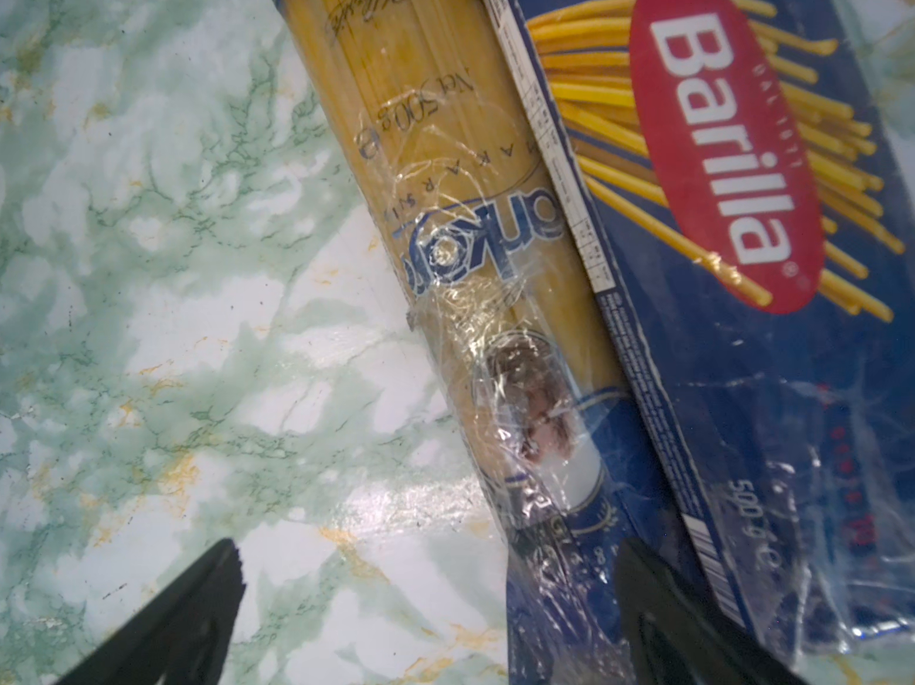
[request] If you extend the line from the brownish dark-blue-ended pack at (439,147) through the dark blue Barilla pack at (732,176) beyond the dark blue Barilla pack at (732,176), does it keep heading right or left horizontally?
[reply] Right.
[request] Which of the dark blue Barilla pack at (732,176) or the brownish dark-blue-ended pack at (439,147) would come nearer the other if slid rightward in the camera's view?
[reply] The brownish dark-blue-ended pack.
